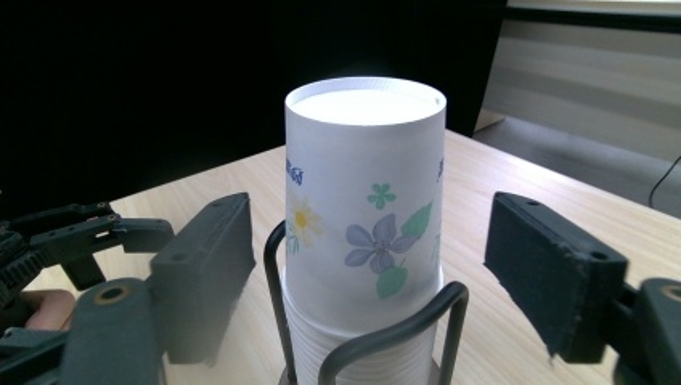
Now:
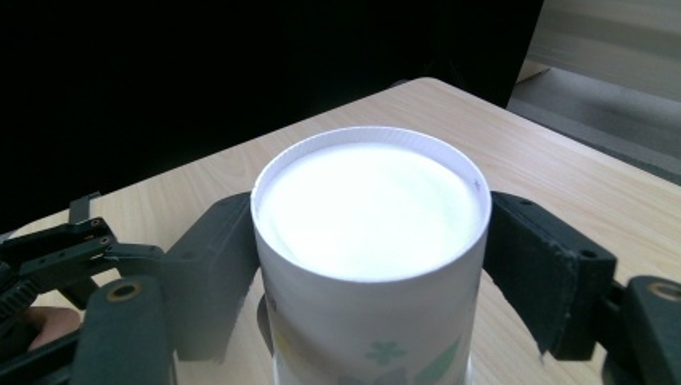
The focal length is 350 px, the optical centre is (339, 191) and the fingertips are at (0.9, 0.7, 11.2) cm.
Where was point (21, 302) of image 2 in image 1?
[30, 270]
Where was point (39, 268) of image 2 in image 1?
[49, 240]
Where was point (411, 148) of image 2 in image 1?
[392, 94]
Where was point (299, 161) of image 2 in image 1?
[304, 100]
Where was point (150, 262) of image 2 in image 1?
[157, 232]
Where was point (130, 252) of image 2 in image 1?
[138, 224]
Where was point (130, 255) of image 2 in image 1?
[138, 227]
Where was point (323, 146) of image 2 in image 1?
[322, 92]
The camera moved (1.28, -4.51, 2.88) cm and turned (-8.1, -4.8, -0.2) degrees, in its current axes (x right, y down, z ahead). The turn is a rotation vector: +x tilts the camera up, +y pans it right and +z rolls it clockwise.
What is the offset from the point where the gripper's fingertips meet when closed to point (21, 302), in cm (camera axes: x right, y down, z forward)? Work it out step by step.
Same point in image 1: (30, 270)
Lens distortion: small
Corrected for the turn = (30, 270) rotated by (8.1, 4.8, 0.2) degrees = (84, 215)
Shift in y = 215 - 302 = -87 px
Pixels from centre = 215 - 191 = 24 px
Depth = (focal length · move down - pixels from centre · move ahead) / shift = (350 · (-4.51) - 24 · 2.88) / (-87) = (-1578.5 - 69.12) / (-87) = -1647.62 / (-87) = 18.9 cm
Right of the camera ≈ -17.3 cm
Down from the camera ≈ 6.1 cm
Offset = (right, down, depth) - fingertips = (-17.3, 6.1, 18.9) - (0.9, 0.7, 11.2) = (-18.2, 5.4, 7.7) cm
Between the fingers? no
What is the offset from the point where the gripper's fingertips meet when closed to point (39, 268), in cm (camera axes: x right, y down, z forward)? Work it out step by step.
Same point in image 1: (49, 240)
Lens distortion: small
Corrected for the turn = (49, 240) rotated by (8.1, 4.8, 0.2) degrees = (98, 188)
Shift in y = 188 - 268 = -80 px
Pixels from centre = 188 - 191 = -3 px
Depth = (focal length · move down - pixels from centre · move ahead) / shift = (350 · (-4.51) - (-3) · 2.88) / (-80) = (-1578.5 - (-8.64)) / (-80) = -1569.86 / (-80) = 19.6 cm
Right of the camera ≈ -17.0 cm
Down from the camera ≈ 4.4 cm
Offset = (right, down, depth) - fingertips = (-17.0, 4.4, 19.6) - (0.9, 0.7, 11.2) = (-17.9, 3.7, 8.4) cm
Between the fingers? no
